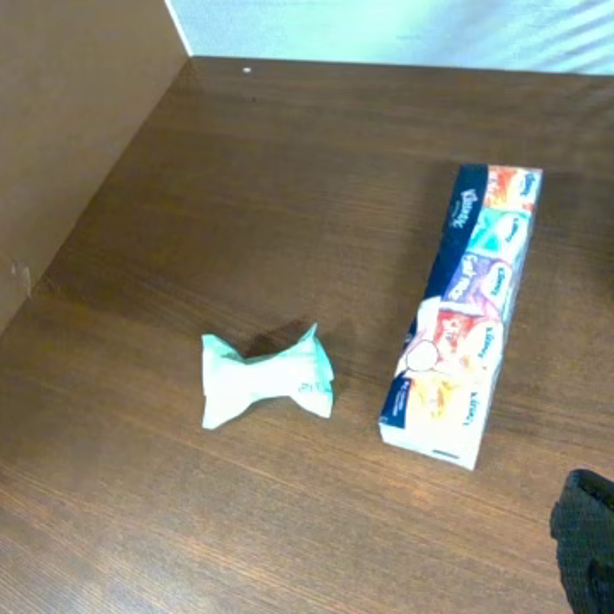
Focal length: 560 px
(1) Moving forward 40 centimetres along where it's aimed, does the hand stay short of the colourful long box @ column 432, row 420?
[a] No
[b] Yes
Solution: [a] No
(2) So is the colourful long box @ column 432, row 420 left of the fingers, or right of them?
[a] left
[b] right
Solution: [b] right
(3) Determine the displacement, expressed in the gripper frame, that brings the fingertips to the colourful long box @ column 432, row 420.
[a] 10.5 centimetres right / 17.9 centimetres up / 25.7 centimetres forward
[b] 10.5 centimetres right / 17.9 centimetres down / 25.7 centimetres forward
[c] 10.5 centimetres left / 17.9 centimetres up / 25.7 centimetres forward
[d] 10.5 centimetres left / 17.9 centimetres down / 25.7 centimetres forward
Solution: [b] 10.5 centimetres right / 17.9 centimetres down / 25.7 centimetres forward
